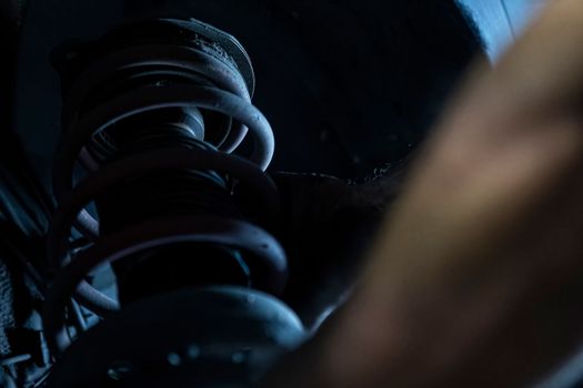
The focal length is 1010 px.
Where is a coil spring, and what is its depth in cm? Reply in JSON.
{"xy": [157, 150], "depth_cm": 66.6}
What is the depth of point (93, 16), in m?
0.83
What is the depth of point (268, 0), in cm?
86.8
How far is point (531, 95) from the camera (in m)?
0.58
